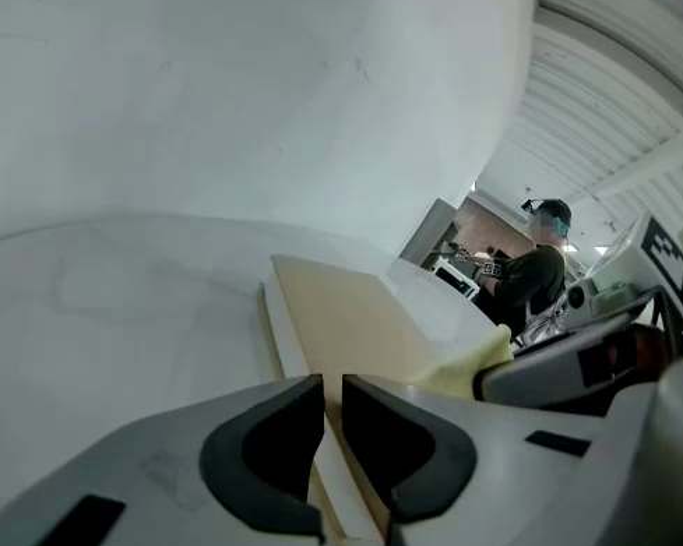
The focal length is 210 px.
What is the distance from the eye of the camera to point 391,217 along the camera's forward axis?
0.78 metres

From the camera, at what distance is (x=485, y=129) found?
3.322ft

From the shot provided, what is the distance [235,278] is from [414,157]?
0.64 m

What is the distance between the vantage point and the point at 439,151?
0.72 metres

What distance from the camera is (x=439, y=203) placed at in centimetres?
109.3

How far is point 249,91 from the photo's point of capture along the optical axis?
0.20 metres

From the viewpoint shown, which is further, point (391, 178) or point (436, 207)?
point (436, 207)

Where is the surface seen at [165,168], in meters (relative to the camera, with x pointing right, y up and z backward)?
(-0.203, 0.123, -0.185)

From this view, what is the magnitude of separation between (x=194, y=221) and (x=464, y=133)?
43.15 inches

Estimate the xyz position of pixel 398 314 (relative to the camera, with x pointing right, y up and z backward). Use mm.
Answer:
(64, -47, -232)

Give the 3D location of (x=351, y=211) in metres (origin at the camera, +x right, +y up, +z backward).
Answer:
(0.027, 0.162, -0.542)

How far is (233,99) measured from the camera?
0.19 m

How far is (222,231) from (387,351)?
10.04 inches

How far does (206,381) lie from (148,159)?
0.785 ft

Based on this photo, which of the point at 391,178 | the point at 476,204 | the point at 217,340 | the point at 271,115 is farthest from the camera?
the point at 476,204

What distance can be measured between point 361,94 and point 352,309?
37.5 cm

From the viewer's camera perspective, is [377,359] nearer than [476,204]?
Yes

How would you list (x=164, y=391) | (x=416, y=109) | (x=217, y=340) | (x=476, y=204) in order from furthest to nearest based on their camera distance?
(x=476, y=204) > (x=416, y=109) > (x=217, y=340) > (x=164, y=391)

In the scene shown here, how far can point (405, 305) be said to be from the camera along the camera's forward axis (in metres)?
0.38

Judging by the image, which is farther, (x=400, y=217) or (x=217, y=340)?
(x=400, y=217)

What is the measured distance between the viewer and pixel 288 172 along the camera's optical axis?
32.5cm

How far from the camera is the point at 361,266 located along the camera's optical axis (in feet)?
1.41

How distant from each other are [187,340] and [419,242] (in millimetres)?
1196
